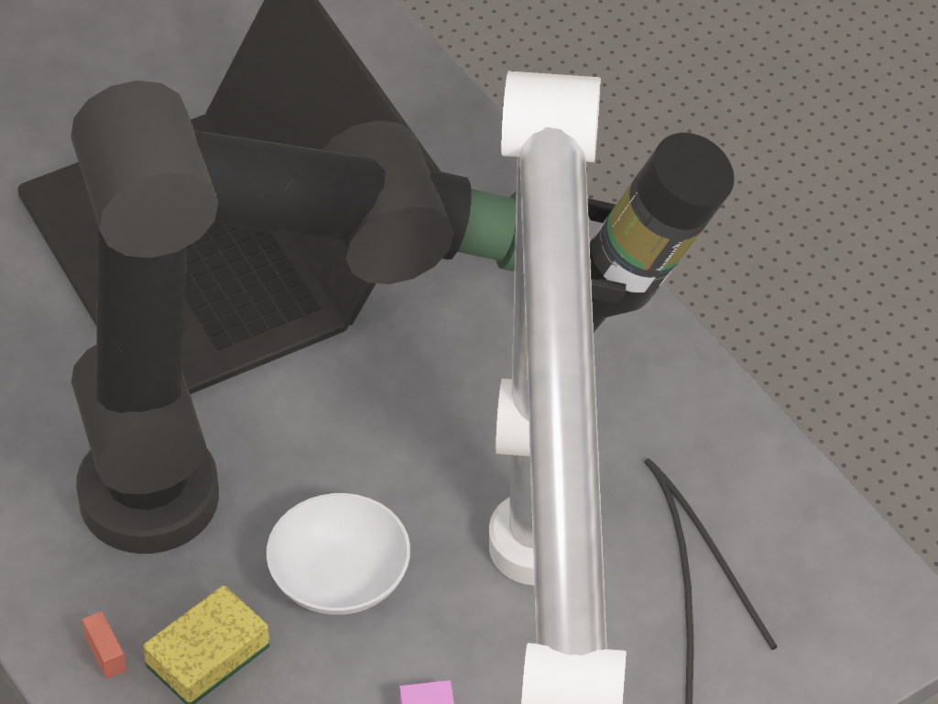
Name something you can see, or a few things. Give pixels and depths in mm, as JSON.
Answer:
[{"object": "block", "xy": [103, 644], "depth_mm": 2773}, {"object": "bottle", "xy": [659, 219], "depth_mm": 2735}]

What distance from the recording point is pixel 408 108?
3.228 m

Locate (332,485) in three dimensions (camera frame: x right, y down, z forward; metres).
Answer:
(-0.128, 0.125, 2.921)

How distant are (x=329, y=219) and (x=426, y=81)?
23.26 inches

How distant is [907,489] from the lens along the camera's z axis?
12.119ft

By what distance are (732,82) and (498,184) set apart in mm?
1023

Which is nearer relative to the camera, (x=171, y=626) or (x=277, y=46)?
(x=171, y=626)

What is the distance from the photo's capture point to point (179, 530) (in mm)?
2853

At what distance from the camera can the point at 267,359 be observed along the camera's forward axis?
9.868ft

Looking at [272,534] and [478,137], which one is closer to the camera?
[272,534]

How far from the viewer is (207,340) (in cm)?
301.6

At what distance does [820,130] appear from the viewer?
406.2 cm

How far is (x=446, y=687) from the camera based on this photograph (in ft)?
9.011

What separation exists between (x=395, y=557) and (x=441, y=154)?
519 mm

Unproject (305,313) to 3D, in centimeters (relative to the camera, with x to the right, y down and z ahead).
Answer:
(-15.9, -3.7, 303.8)

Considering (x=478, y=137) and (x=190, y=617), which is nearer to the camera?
(x=190, y=617)

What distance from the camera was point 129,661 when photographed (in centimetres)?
279.7

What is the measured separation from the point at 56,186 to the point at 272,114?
0.761 feet
